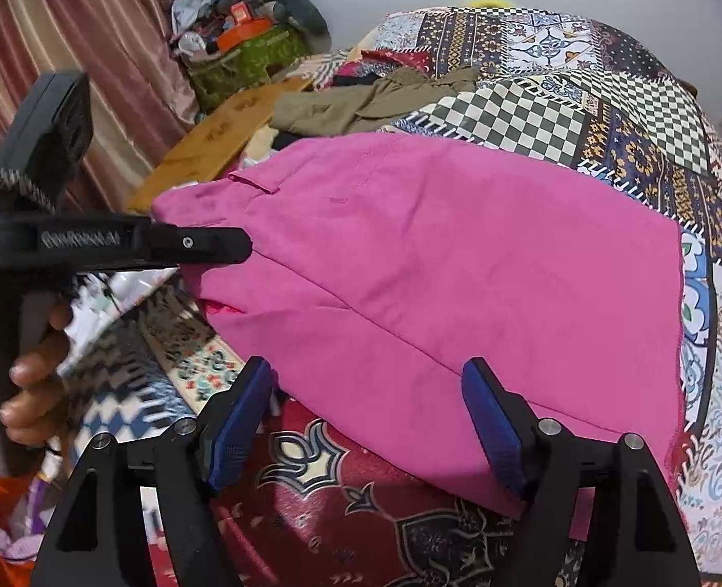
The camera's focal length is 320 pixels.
I'm trying to tell which is farther from the camera, the surface at column 335, row 487 or the quilt near column 554, row 119.
Answer: the quilt near column 554, row 119
What's the z-distance of the surface at column 485, row 507 from the camera?
Answer: 0.078 m
Give the pixel coordinates of the wooden board.
Answer: column 220, row 139
what depth is the surface at column 423, row 300 at
Answer: 0.133 m
